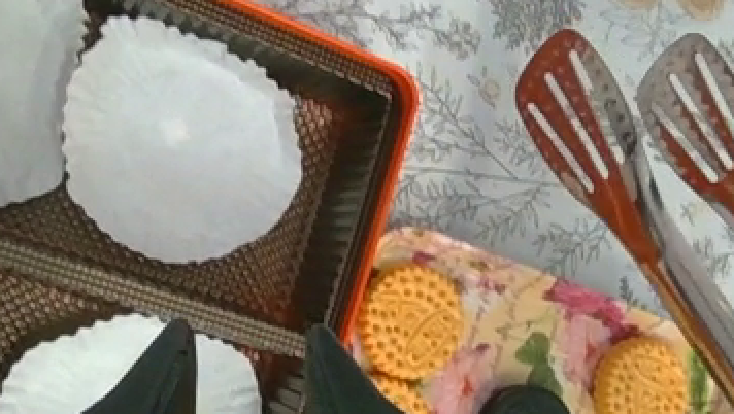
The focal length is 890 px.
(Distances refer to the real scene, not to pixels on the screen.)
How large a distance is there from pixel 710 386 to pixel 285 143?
0.813ft

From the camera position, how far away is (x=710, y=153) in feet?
1.038

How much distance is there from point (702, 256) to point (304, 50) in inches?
9.49

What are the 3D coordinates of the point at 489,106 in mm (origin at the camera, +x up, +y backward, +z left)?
(45, -410, -54)

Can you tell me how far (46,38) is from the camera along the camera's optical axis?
32.7 centimetres

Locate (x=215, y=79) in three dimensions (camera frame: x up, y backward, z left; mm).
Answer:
(51, -352, 61)

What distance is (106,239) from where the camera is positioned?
0.327 meters

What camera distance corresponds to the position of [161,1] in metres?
0.309

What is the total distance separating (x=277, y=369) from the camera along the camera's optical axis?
0.342 metres

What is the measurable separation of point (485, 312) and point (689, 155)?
0.118 meters

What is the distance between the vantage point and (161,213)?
1.108 feet

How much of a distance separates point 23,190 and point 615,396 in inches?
10.72

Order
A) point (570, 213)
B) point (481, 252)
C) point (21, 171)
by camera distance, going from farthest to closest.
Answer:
point (570, 213) > point (481, 252) > point (21, 171)

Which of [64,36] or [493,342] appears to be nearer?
[64,36]

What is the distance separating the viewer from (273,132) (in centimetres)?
35.8

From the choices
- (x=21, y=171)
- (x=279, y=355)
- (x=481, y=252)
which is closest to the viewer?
(x=21, y=171)

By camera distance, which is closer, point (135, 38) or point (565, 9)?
point (135, 38)

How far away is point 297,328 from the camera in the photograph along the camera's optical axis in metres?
0.341

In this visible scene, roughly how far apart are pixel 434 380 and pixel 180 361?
277 millimetres

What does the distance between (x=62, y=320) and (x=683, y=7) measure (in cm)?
33.1

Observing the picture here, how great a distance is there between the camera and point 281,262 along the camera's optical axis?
35.9 cm

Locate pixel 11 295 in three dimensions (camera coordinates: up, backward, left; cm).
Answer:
(-3.3, -31.5, 13.2)

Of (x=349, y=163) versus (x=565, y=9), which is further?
(x=565, y=9)
